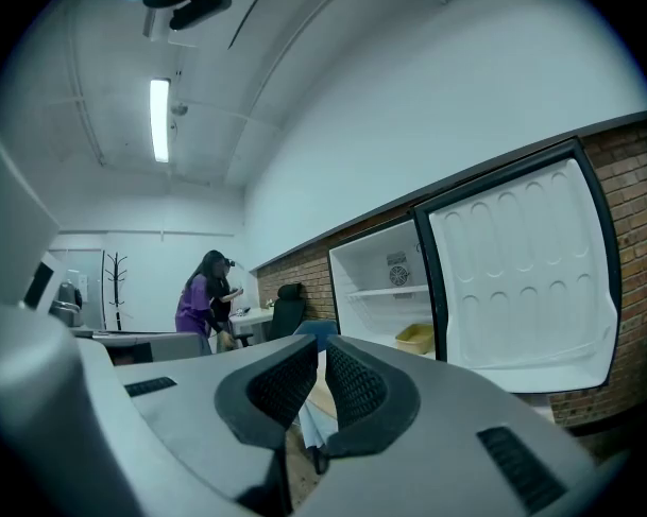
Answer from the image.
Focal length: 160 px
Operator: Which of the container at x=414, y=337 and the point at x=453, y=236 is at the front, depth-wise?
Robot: The point at x=453, y=236, it seems.
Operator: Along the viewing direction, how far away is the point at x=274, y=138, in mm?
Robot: Roughly 1982 millimeters from the viewpoint.
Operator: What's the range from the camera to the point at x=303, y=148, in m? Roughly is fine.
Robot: Its depth is about 1.41 meters.
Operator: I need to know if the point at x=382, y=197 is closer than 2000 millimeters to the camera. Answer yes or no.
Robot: Yes
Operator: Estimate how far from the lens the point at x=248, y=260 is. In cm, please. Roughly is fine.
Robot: Depth: 288 centimeters.
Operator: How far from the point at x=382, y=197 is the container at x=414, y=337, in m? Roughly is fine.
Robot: 0.70 meters or so.
